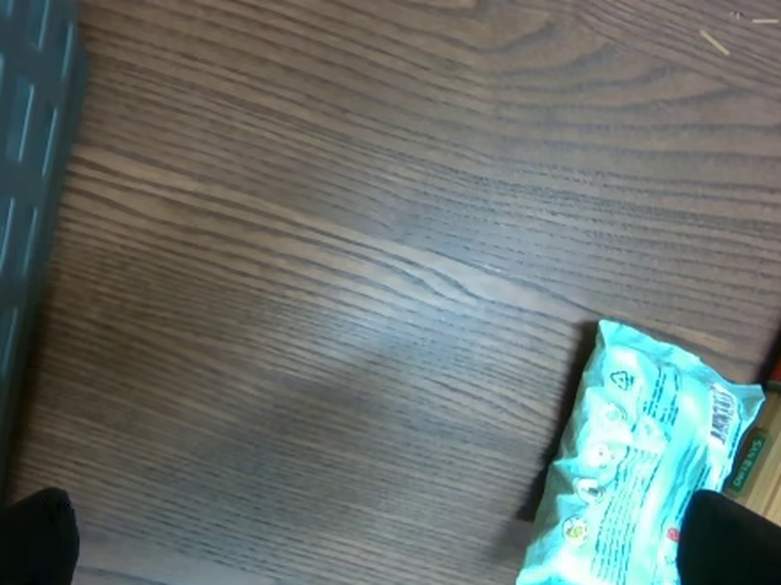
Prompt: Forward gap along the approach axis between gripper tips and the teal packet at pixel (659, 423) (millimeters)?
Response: 133

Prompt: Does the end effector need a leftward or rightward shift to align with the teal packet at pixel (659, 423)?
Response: right

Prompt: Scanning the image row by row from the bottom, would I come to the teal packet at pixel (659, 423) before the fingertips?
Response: no

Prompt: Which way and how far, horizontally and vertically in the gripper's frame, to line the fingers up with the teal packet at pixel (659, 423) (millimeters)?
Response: 126 to the right; 77 down

